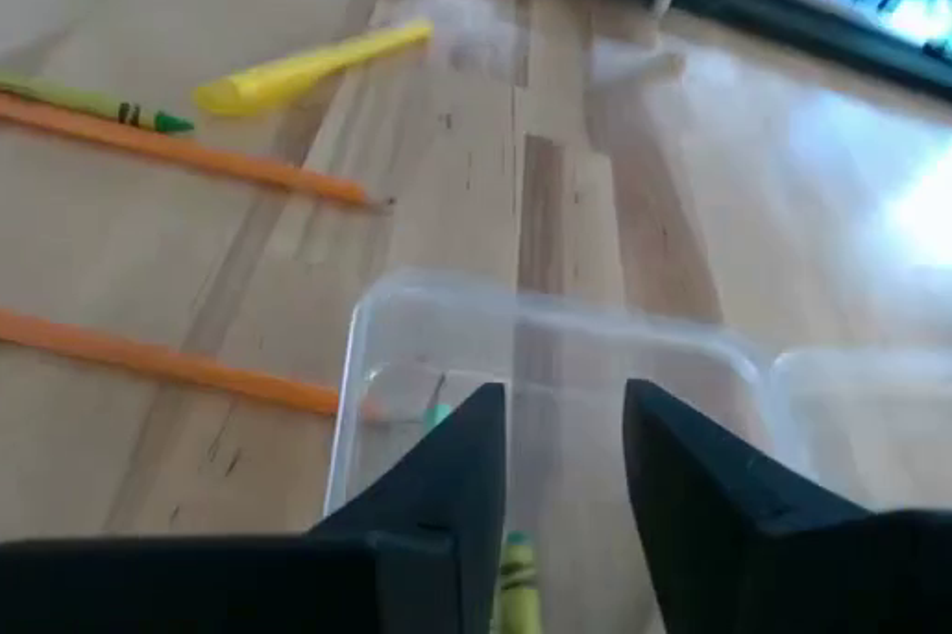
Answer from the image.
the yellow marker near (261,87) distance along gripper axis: 15.9cm
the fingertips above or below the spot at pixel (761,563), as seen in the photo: above
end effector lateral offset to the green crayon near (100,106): left: 15.5cm
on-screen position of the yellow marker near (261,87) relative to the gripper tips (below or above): above
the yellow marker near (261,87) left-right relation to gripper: left
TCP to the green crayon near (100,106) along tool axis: 12.7cm
